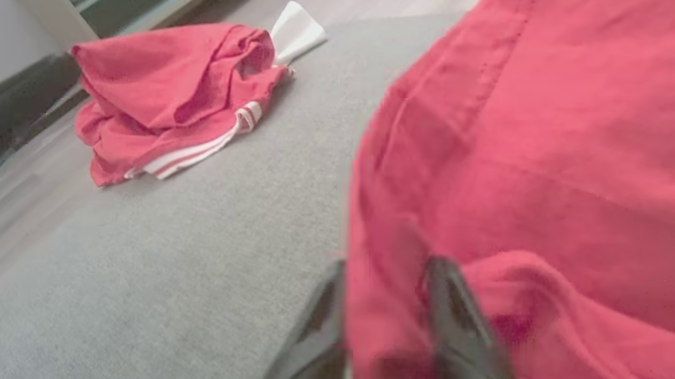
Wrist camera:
which one is more distant the point at [667, 74] or the point at [58, 268]
Answer in JSON.
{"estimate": "point at [58, 268]"}
What's the depth of the point at [583, 253] in this frame (metres)? A rough figure will do. Answer in JSON.
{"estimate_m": 0.09}
Tell me the depth offset from the point at [535, 28] to the point at [282, 249]. (Unit: metres) A rough figure will do. Answer in JSON.
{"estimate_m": 0.11}
In three-dimensional space, how far apart are the point at [522, 188] and the point at [535, 28] (metres)? A rough figure will do. Answer in JSON.
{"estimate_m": 0.05}
does the camera sit more than 0.07 meters from the point at [522, 188]
Answer in JSON.
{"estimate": true}
Give me the range from the camera to the point at [642, 302]. (Unit: metres) A rough figure will do. Answer in JSON.
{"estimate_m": 0.08}
